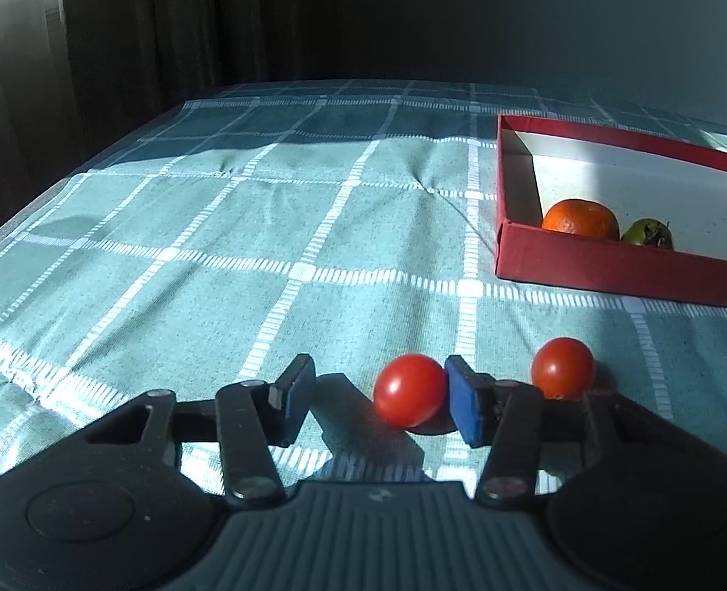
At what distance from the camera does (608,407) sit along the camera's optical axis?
0.279 ft

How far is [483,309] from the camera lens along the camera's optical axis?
0.201 m

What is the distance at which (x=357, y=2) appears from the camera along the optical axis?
105.3cm

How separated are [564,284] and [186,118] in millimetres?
492

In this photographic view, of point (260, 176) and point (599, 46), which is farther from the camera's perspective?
point (599, 46)

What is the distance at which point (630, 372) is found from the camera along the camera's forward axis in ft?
0.536

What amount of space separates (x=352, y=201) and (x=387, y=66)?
3.480ft

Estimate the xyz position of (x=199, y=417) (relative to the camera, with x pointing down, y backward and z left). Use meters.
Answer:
(0.030, -0.095, 0.039)

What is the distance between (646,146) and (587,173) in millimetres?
75

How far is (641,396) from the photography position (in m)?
0.152

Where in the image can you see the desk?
(173, 264)

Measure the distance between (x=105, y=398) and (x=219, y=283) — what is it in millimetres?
89

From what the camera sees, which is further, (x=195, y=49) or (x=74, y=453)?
(x=195, y=49)

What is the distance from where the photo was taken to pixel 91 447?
6.6 centimetres

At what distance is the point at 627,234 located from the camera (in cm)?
19.7

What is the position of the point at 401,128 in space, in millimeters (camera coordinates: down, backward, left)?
(-163, -395, -36)

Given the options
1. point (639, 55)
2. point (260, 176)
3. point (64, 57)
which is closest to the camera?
point (260, 176)

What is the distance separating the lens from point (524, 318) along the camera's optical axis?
0.639ft
